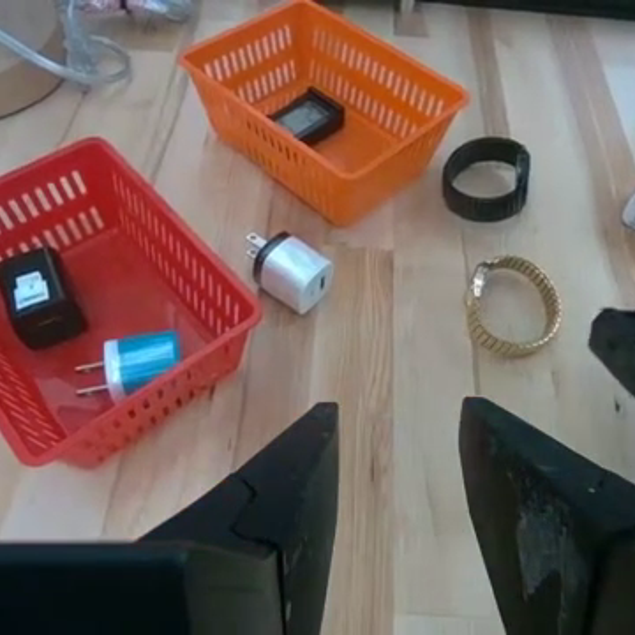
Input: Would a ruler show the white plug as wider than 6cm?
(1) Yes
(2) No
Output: (2)
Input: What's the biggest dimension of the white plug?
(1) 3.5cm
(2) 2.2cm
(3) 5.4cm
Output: (3)
